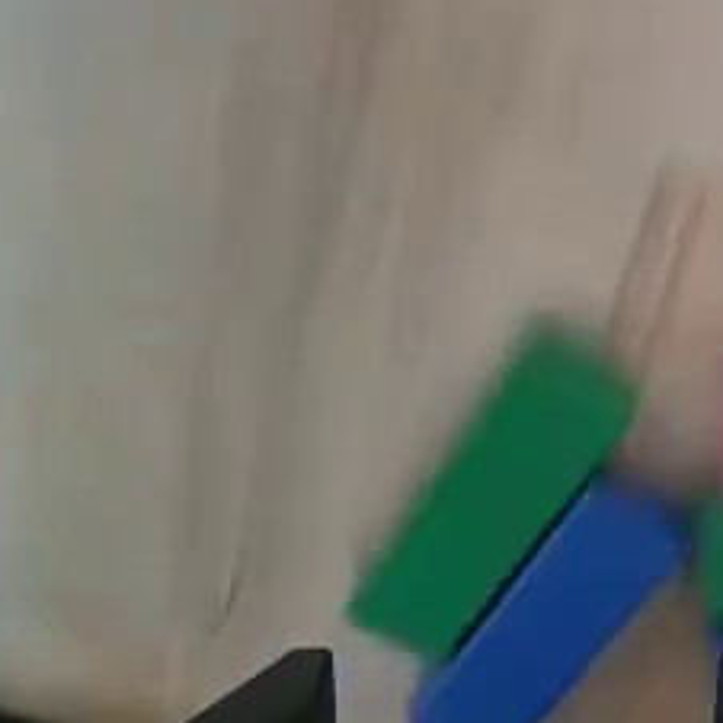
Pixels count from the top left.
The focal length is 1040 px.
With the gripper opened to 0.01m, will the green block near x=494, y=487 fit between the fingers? nope
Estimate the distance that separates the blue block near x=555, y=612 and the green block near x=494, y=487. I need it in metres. 0.030m
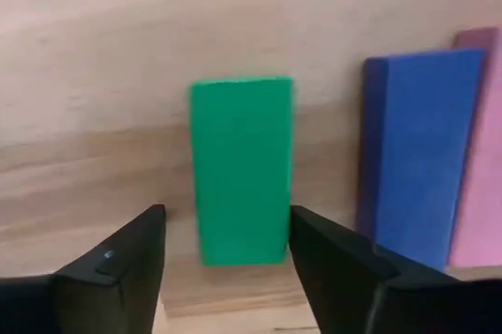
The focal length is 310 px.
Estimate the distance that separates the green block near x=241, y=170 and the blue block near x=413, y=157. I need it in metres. 0.052m
